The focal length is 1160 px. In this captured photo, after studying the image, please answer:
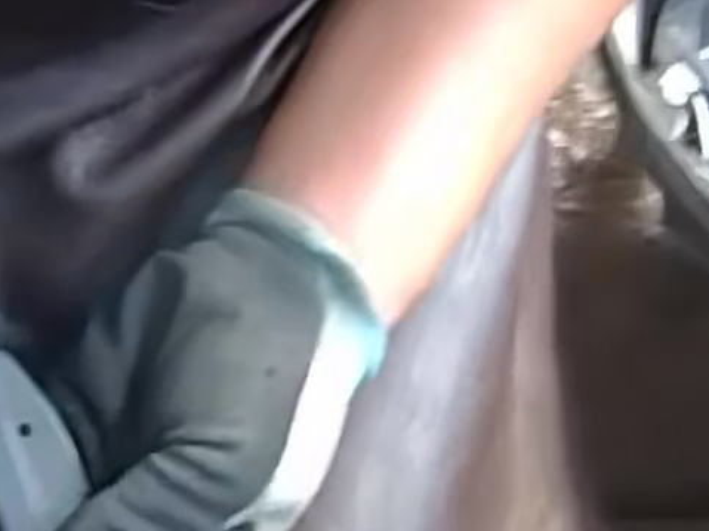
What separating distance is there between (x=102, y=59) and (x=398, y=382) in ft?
0.437

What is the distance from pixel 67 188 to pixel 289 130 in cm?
7.2

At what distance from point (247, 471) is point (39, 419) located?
0.068m

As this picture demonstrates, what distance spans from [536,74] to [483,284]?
0.072 meters

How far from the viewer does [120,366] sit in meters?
0.324

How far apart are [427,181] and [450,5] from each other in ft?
0.167

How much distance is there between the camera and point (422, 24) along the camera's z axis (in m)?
0.342

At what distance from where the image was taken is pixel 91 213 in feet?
1.203

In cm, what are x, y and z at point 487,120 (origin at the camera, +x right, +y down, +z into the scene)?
(4.0, -4.3, 35.1)

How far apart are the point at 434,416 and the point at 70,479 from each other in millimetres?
114

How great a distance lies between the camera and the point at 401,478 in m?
0.354

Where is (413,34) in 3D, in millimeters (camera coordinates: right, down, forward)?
(17, -67, 343)

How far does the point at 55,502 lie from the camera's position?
12.42 inches

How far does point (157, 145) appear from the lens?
1.189 ft

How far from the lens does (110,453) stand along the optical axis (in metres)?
0.318

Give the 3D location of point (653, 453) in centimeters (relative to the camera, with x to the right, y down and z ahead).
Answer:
(22.7, 14.3, 88.4)

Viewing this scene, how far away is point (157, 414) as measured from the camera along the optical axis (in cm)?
30.7

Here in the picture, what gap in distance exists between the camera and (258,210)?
344mm
